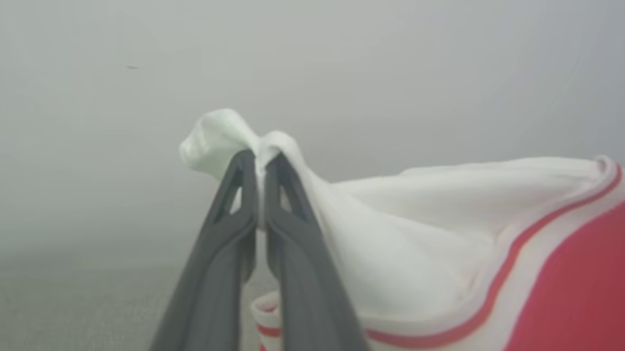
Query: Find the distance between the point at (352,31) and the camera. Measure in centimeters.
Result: 39.6
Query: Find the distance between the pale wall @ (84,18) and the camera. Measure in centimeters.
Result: 34.7
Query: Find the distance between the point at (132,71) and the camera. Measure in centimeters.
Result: 37.9
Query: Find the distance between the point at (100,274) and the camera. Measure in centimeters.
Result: 36.9
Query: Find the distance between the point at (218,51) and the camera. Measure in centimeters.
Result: 38.4
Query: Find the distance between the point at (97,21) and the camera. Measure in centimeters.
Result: 35.1
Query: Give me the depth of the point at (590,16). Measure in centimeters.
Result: 42.4
